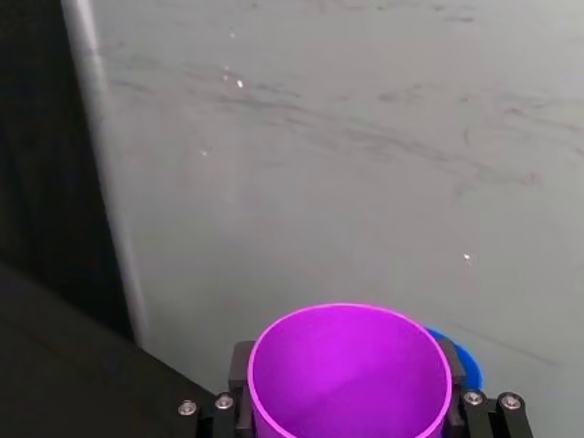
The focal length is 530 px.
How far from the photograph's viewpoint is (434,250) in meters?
0.578

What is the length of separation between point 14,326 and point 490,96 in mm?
510

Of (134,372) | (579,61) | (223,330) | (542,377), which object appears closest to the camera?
(579,61)

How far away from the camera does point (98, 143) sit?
3.095ft

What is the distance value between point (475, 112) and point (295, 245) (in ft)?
1.036

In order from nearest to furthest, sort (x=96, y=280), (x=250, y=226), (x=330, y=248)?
(x=330, y=248), (x=250, y=226), (x=96, y=280)

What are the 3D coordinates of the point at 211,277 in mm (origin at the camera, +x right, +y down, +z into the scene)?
(-132, 96, 886)

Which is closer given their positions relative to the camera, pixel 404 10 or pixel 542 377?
pixel 404 10

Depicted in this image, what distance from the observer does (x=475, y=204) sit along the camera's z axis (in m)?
0.526

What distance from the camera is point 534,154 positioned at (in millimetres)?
468

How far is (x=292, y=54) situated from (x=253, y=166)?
17.3cm

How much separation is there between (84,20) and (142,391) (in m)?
0.639

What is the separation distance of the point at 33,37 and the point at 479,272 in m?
0.683

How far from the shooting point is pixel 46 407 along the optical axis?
0.444 metres

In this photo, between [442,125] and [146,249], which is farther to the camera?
[146,249]

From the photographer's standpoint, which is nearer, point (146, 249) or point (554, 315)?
point (554, 315)

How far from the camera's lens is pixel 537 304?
52.2 centimetres

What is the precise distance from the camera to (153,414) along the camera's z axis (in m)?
0.434

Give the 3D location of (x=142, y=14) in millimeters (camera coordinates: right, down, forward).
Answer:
(-215, -295, 754)

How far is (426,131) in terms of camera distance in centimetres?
53.0

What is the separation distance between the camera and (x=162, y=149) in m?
0.844

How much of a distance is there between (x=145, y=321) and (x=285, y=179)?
22.72 inches

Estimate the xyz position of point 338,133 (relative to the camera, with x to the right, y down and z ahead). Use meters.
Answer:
(0.053, -0.098, 0.603)
